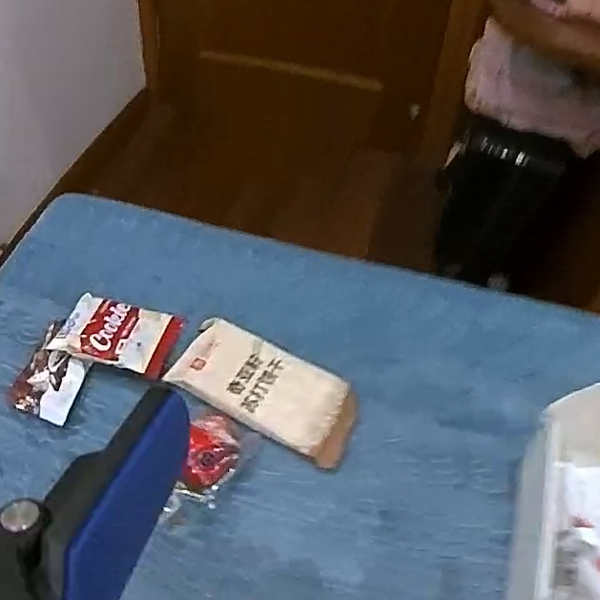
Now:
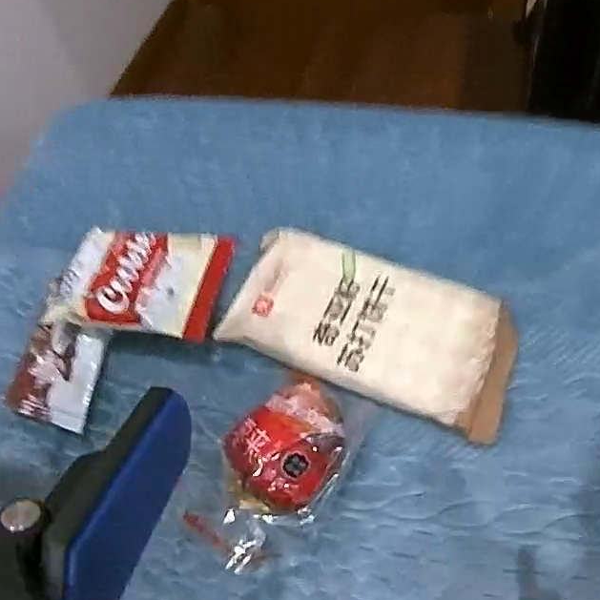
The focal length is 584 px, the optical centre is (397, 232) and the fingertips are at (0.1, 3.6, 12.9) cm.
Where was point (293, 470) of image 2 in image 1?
[205, 462]
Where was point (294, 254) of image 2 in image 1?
[222, 335]
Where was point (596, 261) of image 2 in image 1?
[423, 368]
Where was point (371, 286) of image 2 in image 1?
[269, 363]
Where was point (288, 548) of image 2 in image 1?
[193, 518]
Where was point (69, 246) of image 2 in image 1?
[63, 300]
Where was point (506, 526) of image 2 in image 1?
[334, 524]
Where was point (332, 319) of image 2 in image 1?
[241, 379]
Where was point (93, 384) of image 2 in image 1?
[74, 396]
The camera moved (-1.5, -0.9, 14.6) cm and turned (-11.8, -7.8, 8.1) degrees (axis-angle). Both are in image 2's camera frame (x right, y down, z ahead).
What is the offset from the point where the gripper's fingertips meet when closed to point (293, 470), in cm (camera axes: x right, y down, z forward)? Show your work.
Match in image 1: (205, 462)
Lens distortion: too large to triangulate
Depth by eye: about 20.0 cm
Right of the camera: about -3.8 cm
Down from the camera: about 8.7 cm
From the fingertips = (right, down, depth) - fingertips = (-3.8, 8.7, 20.0) - (0.1, 3.6, 12.9) = (-3.9, 5.1, 7.1) cm
Between the fingers? no
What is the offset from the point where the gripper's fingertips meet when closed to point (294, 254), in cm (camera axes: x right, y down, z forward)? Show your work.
Match in image 1: (222, 335)
Lens distortion: too large to triangulate
Depth by eye: about 26.4 cm
Right of the camera = (x - centre x) * depth / focal length = (294 - 397) * 26.4 / 584 = -4.7 cm
Down from the camera = (y - centre y) * depth / focal length = (254 - 232) * 26.4 / 584 = 1.0 cm
From the fingertips = (right, down, depth) - fingertips = (-4.7, 1.0, 26.4) - (0.1, 3.6, 12.9) = (-4.8, -2.6, 13.5) cm
Between the fingers? no
